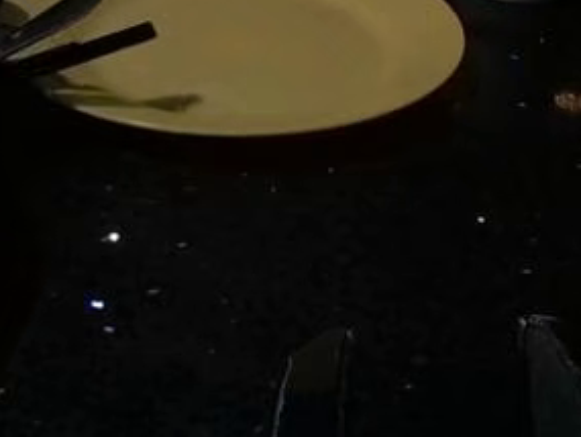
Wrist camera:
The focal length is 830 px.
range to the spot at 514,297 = 10.3 in
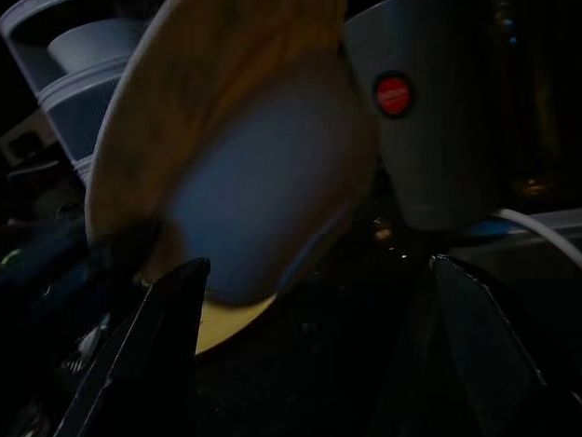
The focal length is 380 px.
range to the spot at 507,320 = 2.9 in
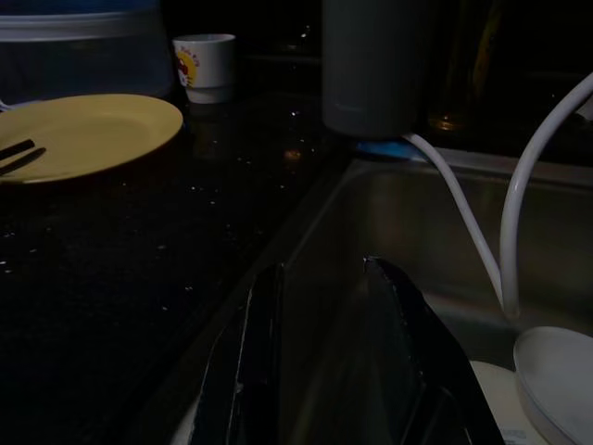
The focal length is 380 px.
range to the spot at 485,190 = 15.3 in
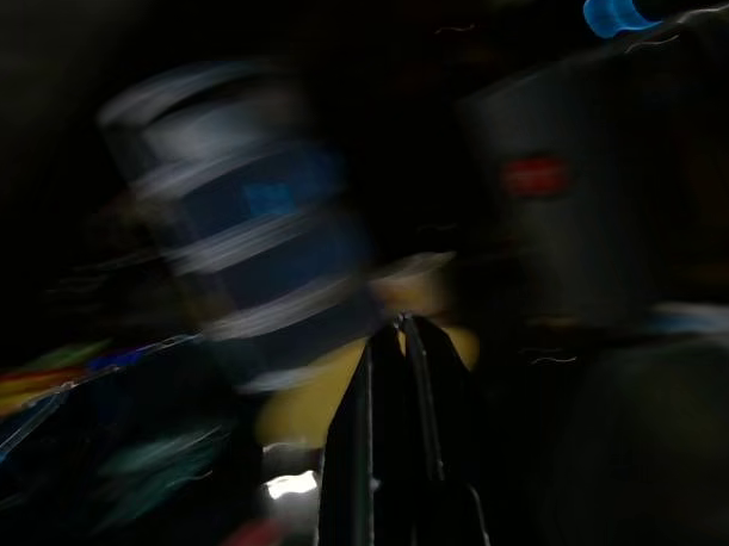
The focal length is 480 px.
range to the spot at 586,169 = 15.5 in
